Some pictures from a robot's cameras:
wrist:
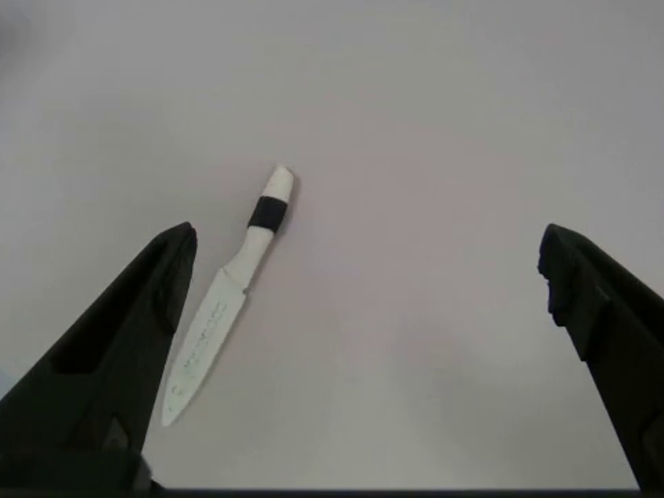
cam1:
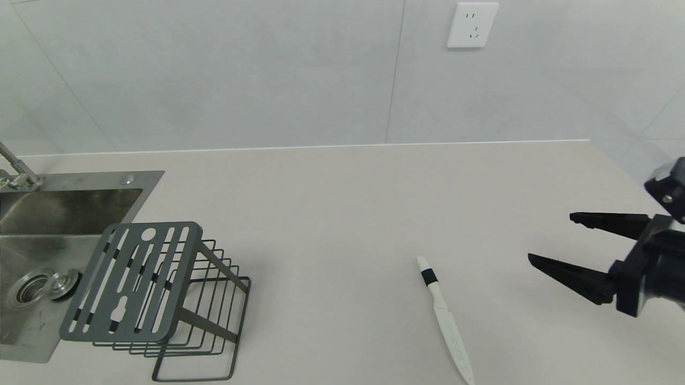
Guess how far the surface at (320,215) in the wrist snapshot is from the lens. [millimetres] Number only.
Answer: 341
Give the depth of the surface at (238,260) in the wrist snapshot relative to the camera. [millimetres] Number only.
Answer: 328
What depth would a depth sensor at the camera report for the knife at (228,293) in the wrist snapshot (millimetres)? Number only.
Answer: 322
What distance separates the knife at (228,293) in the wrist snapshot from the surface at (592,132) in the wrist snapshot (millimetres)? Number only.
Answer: 311
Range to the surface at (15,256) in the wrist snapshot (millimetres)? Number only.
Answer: 340
